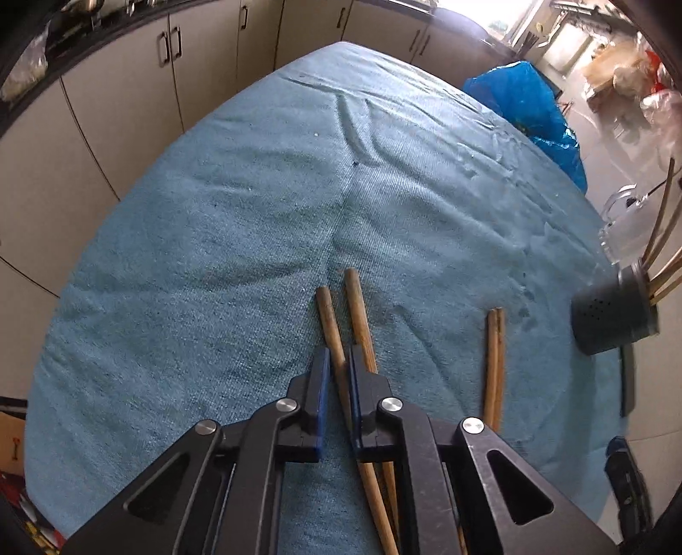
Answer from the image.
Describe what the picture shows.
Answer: A dark two-fingered gripper is over thin wooden sticks lying on a wrinkled blue cloth, with a dark holder of more sticks and a bright blue plastic bag near the right side and kitchen cabinets behind.
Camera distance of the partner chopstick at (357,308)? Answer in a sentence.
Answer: In camera coordinates, the partner chopstick at (357,308) has a depth of 13.7 centimetres.
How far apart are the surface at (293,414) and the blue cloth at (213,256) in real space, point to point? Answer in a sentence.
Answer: The surface at (293,414) and the blue cloth at (213,256) are 9.6 centimetres apart.
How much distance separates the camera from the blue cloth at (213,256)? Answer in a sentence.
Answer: The blue cloth at (213,256) has a depth from the camera of 13.1 centimetres.
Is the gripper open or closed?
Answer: Slightly open
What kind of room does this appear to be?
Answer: It appears to be a kitchen, with pale cabinets and a dark countertop.
